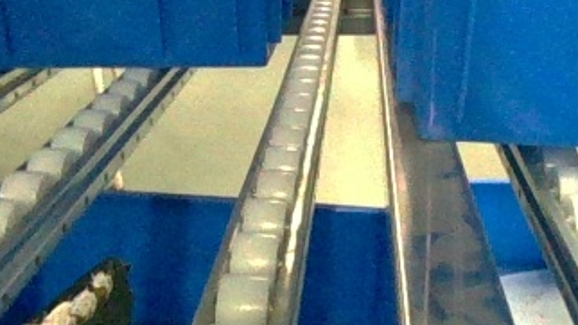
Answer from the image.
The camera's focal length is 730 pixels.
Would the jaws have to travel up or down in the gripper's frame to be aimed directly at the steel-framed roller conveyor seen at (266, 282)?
Down.
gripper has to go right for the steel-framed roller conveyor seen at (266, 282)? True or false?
False.
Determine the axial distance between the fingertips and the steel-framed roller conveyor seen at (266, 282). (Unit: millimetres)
171 millimetres.
